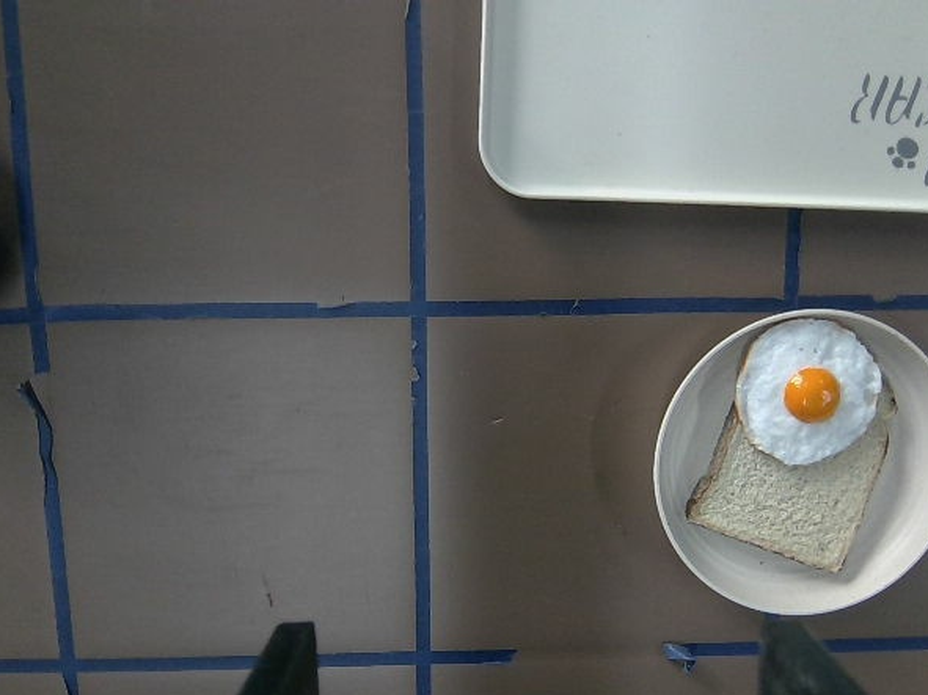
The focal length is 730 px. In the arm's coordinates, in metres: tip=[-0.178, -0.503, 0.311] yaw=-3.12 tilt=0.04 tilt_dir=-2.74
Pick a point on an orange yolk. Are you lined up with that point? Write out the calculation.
Orange yolk: at (811, 391)
Where the gripper would land: (479, 420)
Gap right in the picture ~ 0.200 m
Gap up in the picture ~ 0.018 m
Picture right, in the arm's axes = (cos(yaw), sin(yaw)) = (cos(-3.12), sin(-3.12)) = (-1.000, -0.022)
Picture up, in the arm's axes = (-sin(yaw), cos(yaw)) = (0.022, -1.000)
Move = gap right * picture right + gap up * picture up = 0.200 * (-1.000, -0.022) + 0.018 * (0.022, -1.000) = (-0.200, -0.022) m
New position = tip + move = (-0.178, -0.503) + (-0.200, -0.022) = (-0.378, -0.525) m
Distance to move = sqrt((-0.200)**2 + (-0.022)**2) = 0.201 m
Lined up (within 0.02 m)? 0.201 >= 0.02, so no
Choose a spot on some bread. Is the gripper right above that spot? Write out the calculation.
Bread: at (801, 513)
Where the gripper would land: (479, 420)
Gap right in the picture ~ 0.206 m
Gap up in the picture ~ -0.064 m
Picture right, in the arm's axes = (cos(yaw), sin(yaw)) = (cos(-3.12), sin(-3.12)) = (-1.000, -0.022)
Picture up, in the arm's axes = (-sin(yaw), cos(yaw)) = (0.022, -1.000)
Move = gap right * picture right + gap up * picture up = 0.206 * (-1.000, -0.022) + (-0.064) * (0.022, -1.000) = (-0.207, 0.059) m
New position = tip + move = (-0.178, -0.503) + (-0.207, 0.059) = (-0.385, -0.444) m
Distance to move = sqrt((-0.207)**2 + 0.059**2) = 0.215 m
Lined up (within 0.02 m)? 0.215 >= 0.02, so no
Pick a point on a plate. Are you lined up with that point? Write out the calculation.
Plate: at (908, 505)
Where the gripper would land: (479, 420)
Gap right in the picture ~ 0.280 m
Gap up in the picture ~ -0.063 m
Picture right, in the arm's axes = (cos(yaw), sin(yaw)) = (cos(-3.12), sin(-3.12)) = (-1.000, -0.022)
Picture up, in the arm's axes = (-sin(yaw), cos(yaw)) = (0.022, -1.000)
Move = gap right * picture right + gap up * picture up = 0.280 * (-1.000, -0.022) + (-0.063) * (0.022, -1.000) = (-0.281, 0.057) m
New position = tip + move = (-0.178, -0.503) + (-0.281, 0.057) = (-0.459, -0.446) m
Distance to move = sqrt((-0.281)**2 + 0.057**2) = 0.287 m
Lined up (within 0.02 m)? 0.287 >= 0.02, so no
